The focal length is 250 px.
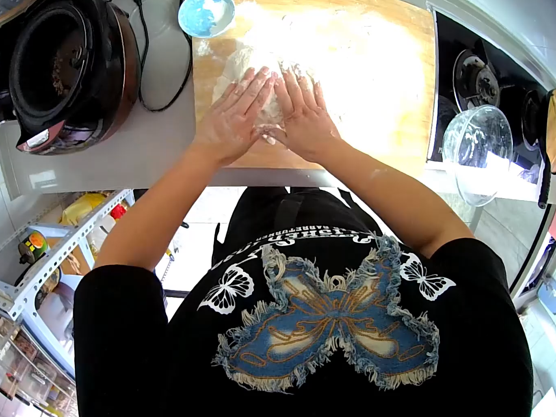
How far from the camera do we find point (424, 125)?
1.740 ft

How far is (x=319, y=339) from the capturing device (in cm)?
16.8

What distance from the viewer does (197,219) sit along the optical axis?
1444 millimetres

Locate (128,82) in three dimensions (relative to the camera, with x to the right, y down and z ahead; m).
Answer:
(-0.265, -0.238, 0.355)

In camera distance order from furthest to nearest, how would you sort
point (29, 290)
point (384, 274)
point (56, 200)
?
point (56, 200), point (29, 290), point (384, 274)

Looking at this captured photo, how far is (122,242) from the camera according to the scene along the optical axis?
0.985 feet

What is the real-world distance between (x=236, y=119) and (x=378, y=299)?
0.324 m

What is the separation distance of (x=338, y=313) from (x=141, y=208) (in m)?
0.291

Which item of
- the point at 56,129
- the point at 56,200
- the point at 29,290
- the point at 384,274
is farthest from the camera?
the point at 56,200

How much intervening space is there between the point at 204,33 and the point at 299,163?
0.357 m

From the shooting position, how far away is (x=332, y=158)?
385 millimetres

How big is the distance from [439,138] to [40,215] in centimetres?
133.5

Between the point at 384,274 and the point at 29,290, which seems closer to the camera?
the point at 384,274

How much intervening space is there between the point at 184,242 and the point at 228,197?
442 millimetres

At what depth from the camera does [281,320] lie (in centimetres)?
18.9

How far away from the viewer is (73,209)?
62.4 cm

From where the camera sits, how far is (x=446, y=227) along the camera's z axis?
10.50 inches

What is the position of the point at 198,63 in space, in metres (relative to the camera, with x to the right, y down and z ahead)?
(-0.157, -0.309, 0.443)

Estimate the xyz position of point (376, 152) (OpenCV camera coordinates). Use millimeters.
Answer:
(235, -132, 547)

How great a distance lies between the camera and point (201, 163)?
36.3 cm

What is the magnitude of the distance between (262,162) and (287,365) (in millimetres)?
466

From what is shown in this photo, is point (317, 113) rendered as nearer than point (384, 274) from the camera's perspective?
No

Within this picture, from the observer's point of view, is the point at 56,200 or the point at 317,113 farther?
the point at 56,200
